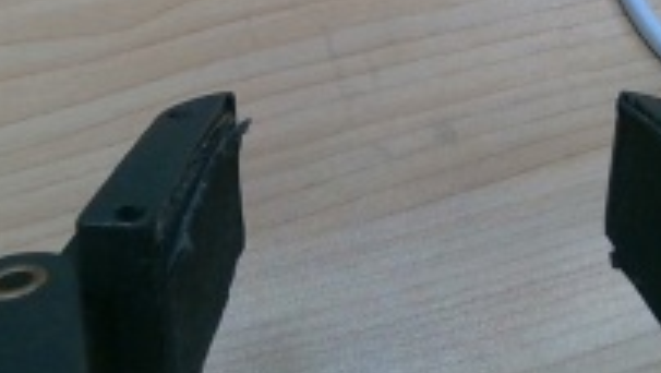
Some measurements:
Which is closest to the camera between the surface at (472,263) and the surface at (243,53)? the surface at (472,263)
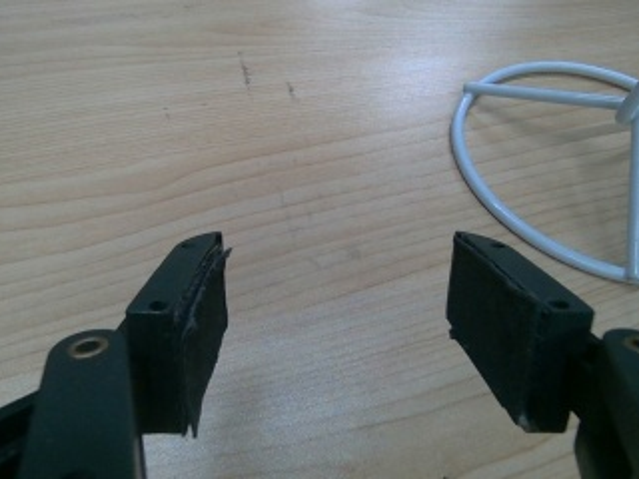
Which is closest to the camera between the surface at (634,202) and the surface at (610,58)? the surface at (634,202)
